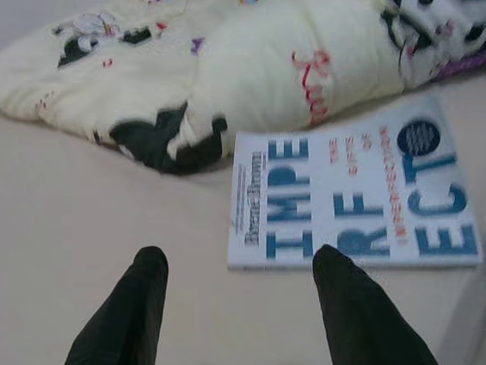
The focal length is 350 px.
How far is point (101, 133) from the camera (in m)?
0.468
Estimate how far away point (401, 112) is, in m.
0.312
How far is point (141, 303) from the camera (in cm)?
7.6
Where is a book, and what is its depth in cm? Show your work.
Location: (352, 202)
Opposite edges: (232, 179), (464, 177)
Apparent size = √((464 - 232)² + (179 - 177)²) = 232 px
True size ≈ 19.5 cm
Depth = focal length · true size / apparent size = 350 · 19.5 / 232 = 29.4 cm
